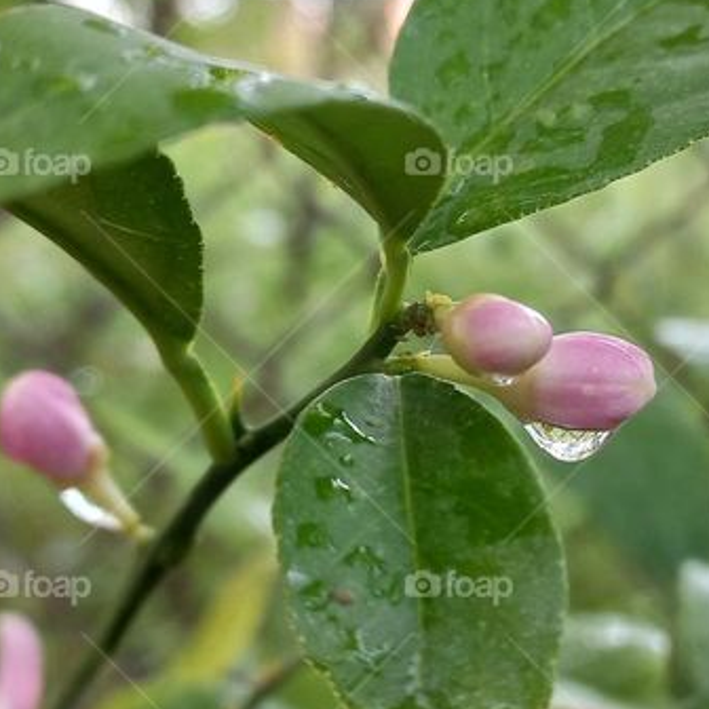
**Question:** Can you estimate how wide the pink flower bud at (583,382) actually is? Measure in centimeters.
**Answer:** around 1.0 centimetres

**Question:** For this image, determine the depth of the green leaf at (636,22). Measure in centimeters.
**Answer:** around 22.1 centimetres

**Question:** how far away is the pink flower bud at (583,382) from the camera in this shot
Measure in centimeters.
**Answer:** around 20.8 centimetres

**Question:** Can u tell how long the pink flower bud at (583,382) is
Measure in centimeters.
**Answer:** around 1.6 centimetres

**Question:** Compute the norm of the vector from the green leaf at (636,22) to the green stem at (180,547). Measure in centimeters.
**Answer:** around 7.5 centimetres

